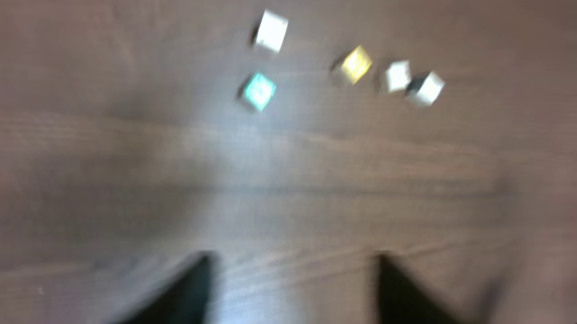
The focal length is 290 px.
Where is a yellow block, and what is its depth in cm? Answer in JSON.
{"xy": [357, 62], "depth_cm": 37.9}
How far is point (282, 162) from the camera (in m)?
0.392
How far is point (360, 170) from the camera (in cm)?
42.9
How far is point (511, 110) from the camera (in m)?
0.513
